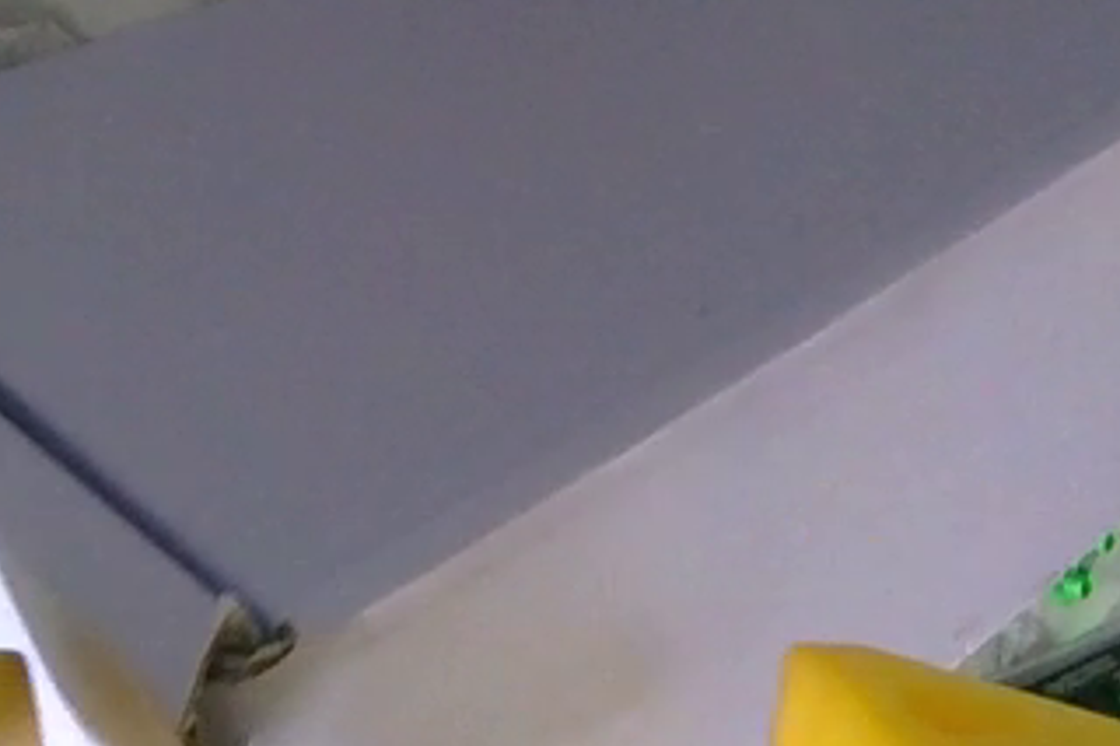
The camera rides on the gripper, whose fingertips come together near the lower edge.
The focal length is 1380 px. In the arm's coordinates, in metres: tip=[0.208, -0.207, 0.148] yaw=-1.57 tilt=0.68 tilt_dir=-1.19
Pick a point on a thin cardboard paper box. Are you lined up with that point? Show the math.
Thin cardboard paper box: at (498, 327)
Spot straight below the gripper: (400, 725)
Error right in the picture ≈ 0.022 m
Error up in the picture ≈ 0.021 m
Picture right, in the arm's axes = (cos(yaw), sin(yaw)) = (cos(-1.57), sin(-1.57)) = (0.001, -1.000)
Picture up, in the arm's axes = (-sin(yaw), cos(yaw)) = (1.000, 0.001)
Move = error right × picture right + error up × picture up = 0.022 × (0.001, -1.000) + 0.021 × (1.000, 0.001) = (0.021, -0.022) m
Goal = tip + move = (0.208, -0.207) + (0.021, -0.022) = (0.229, -0.229) m
Length of the move = √(0.021² + (-0.022)²) = 0.030 m
Lined up (within 0.02 m)? 0.030 ≥ 0.02, so no
